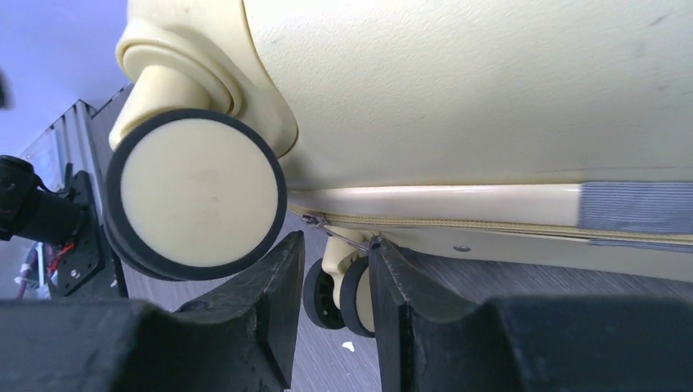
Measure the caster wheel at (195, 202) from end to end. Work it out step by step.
Physical span: about 5.6 cm
Opposite edges: (195, 109), (195, 279)
Span in the image = 279 - 109 = 170 px
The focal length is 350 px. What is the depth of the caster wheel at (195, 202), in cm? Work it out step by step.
Depth = focal length * physical span / span in the image = 350 * 5.6 / 170 = 11.5 cm
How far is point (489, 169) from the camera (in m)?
0.124
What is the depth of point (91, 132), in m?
0.604
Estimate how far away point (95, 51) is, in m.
0.630
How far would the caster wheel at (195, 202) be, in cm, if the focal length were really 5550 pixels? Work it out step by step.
Depth = focal length * physical span / span in the image = 5550 * 5.6 / 170 = 182.8 cm
